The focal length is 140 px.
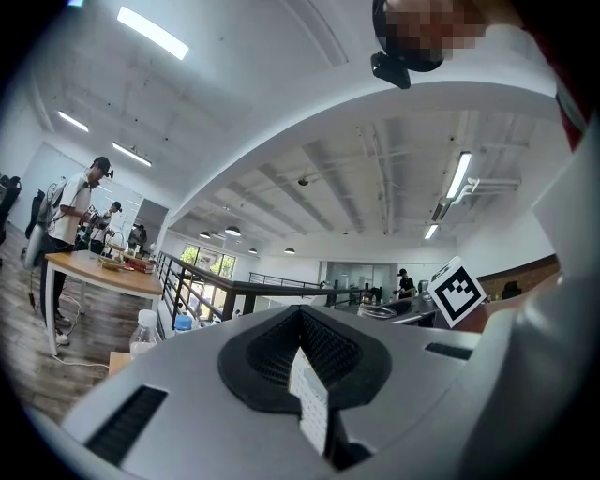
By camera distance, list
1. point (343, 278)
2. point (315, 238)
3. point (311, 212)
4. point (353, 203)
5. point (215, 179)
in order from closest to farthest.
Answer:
point (215, 179)
point (353, 203)
point (311, 212)
point (343, 278)
point (315, 238)

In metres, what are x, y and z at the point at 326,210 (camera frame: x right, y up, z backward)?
(1.021, 0.996, -5.089)

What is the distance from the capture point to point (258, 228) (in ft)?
22.881

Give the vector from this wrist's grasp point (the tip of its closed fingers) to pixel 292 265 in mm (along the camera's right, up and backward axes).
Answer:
(-287, -1303, -6634)

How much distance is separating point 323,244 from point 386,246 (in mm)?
2710

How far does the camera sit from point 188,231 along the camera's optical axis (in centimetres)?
563.6

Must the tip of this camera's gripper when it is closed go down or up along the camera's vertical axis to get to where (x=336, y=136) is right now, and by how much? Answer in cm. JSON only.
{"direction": "up", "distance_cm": 190.2}

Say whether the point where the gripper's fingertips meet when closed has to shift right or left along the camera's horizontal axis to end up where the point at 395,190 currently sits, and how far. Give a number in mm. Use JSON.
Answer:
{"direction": "right", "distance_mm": 2402}

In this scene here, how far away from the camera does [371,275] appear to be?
5332 mm

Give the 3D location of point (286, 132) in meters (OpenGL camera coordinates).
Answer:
(-0.096, 0.820, -0.961)

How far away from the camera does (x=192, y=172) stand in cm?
368.9

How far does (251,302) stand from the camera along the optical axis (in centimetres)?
84.9

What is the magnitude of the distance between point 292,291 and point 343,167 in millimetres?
2876

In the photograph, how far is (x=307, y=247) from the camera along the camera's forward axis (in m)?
6.765

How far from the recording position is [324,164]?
2966mm

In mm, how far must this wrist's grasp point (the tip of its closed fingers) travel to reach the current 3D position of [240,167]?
1662

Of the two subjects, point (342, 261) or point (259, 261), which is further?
point (259, 261)

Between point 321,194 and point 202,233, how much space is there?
5.304 m

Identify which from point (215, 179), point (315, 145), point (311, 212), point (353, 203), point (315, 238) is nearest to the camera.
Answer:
point (215, 179)

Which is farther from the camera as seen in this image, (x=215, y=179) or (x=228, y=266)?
(x=228, y=266)

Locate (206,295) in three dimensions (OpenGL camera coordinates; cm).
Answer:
(-505.3, -320.4, -671.2)

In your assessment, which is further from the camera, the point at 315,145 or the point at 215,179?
the point at 315,145

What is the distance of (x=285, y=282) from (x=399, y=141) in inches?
256.79

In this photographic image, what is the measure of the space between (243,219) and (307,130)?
5.519m

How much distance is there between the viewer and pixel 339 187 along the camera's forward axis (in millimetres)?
3673

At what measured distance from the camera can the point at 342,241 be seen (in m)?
6.148

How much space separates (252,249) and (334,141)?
237.70 inches
